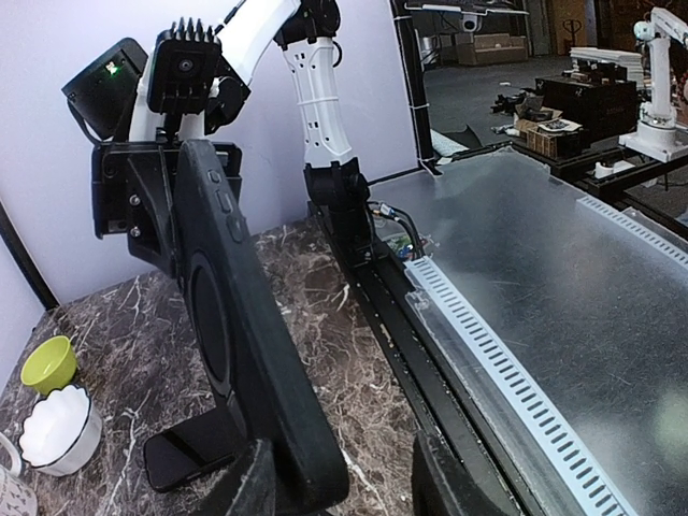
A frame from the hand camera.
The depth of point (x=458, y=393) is thirty-five centimetres.
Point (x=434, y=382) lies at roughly thirty-seven centimetres from the camera.
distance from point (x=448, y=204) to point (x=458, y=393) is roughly forty-two centimetres
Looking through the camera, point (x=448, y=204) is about sixty-seven centimetres away.
